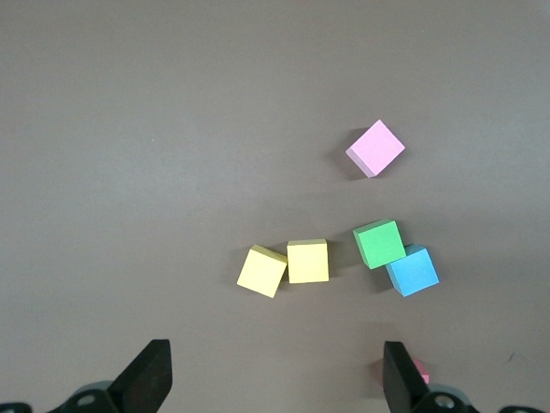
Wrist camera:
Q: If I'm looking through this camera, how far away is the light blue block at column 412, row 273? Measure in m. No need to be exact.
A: 0.57
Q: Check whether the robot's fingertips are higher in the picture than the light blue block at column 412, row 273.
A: no
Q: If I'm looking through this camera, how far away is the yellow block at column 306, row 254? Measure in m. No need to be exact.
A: 0.57
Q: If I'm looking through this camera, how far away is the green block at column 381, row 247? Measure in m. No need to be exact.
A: 0.57
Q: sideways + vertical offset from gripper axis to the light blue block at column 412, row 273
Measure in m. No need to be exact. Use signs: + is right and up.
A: (0.19, -0.04)
